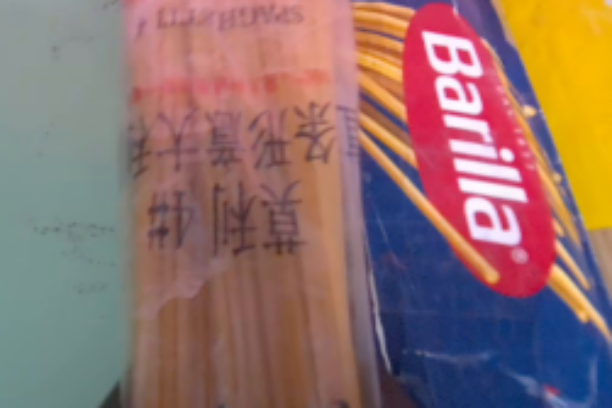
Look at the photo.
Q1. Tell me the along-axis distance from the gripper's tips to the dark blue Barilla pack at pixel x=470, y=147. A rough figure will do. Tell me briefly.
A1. 37 mm from the fingertips.

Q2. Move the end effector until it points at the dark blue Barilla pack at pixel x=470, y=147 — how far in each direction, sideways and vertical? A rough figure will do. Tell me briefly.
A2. 61 mm to the right and 37 mm up.

